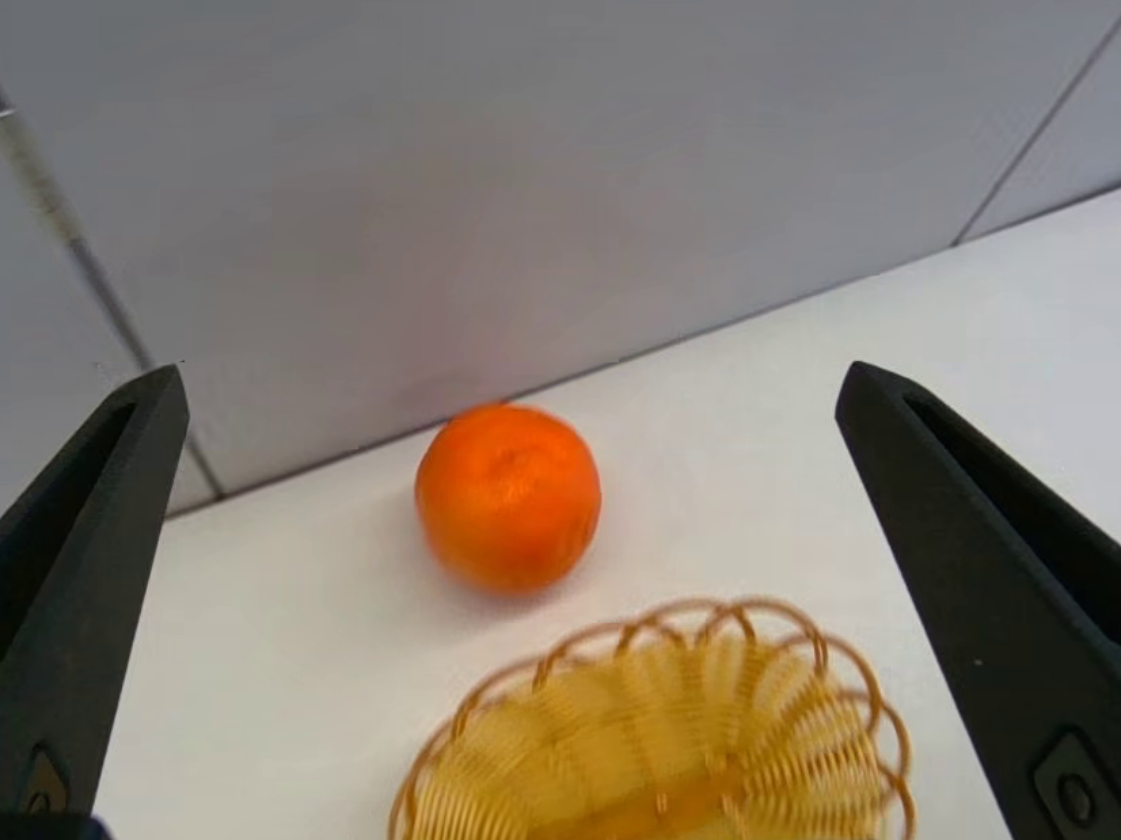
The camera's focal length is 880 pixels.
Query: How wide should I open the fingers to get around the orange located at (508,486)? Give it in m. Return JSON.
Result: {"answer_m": 0.074}
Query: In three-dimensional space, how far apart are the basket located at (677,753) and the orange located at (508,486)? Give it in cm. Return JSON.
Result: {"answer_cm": 12.1}
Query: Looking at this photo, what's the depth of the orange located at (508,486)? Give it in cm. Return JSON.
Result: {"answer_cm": 33.5}
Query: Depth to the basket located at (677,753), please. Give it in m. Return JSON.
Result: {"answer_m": 0.334}
